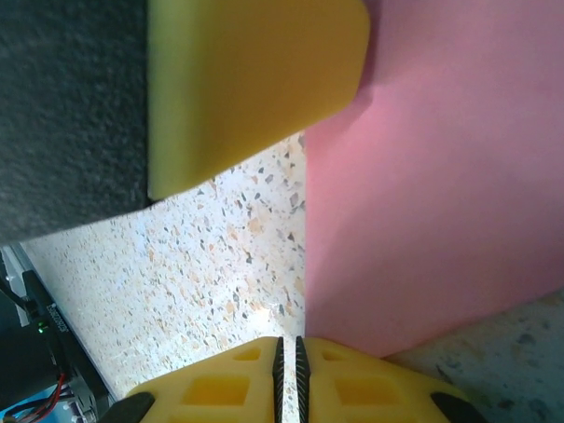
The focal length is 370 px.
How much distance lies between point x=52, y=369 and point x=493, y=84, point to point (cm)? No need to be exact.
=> The distance is about 39 centimetres.
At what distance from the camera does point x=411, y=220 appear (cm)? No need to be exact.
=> About 7 centimetres.
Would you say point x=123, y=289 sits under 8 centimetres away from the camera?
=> no
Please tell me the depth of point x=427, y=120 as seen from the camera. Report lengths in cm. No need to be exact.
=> Its depth is about 6 centimetres.
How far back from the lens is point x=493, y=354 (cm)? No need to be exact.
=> Looks like 6 centimetres.
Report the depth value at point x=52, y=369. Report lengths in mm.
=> Its depth is about 324 millimetres.
